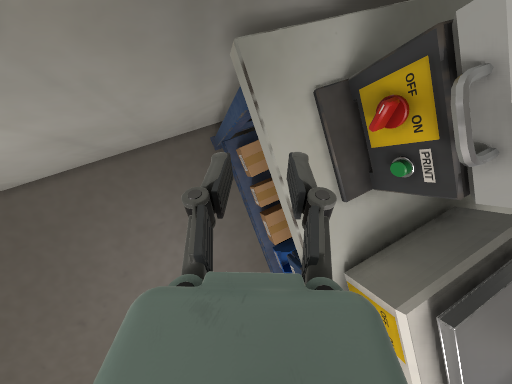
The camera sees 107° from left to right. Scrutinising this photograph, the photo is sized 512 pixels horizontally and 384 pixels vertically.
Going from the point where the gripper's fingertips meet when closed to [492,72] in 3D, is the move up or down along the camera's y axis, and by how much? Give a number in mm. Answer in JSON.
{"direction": "up", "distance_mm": 98}

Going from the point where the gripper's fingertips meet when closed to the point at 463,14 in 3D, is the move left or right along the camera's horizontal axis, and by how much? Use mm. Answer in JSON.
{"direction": "right", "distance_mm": 189}

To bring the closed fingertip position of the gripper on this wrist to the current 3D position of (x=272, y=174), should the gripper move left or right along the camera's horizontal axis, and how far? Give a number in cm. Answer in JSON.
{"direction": "right", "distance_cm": 2.7}

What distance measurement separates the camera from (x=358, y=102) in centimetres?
30.7

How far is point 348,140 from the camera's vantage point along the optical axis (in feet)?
1.071

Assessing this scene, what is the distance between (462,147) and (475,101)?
0.056 metres

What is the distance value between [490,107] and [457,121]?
4.4cm

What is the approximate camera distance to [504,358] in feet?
1.059

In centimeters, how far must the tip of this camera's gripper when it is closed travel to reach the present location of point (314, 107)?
23.9

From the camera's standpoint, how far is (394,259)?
35.1cm

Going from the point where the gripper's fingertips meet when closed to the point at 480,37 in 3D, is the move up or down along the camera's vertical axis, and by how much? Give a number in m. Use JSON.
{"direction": "up", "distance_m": 0.129}

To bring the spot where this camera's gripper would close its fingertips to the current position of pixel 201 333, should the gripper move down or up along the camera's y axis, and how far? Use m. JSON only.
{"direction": "down", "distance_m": 0.045}

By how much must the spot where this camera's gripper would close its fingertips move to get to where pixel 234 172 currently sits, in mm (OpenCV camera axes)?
(-108, -85, 795)

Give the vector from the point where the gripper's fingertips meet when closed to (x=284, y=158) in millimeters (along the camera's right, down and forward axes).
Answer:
(44, -44, 173)

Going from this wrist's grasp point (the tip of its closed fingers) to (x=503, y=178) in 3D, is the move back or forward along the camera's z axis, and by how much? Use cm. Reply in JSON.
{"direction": "forward", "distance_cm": 5.6}

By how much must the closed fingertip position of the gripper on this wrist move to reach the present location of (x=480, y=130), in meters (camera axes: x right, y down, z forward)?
(0.227, -0.052, 0.058)

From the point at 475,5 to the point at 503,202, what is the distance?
0.190 m

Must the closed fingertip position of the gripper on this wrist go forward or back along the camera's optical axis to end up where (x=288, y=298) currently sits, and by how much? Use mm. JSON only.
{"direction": "back", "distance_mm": 84}

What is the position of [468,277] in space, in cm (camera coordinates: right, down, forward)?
(33.3, 13.4, 29.7)

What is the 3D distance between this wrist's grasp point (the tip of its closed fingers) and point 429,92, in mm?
238
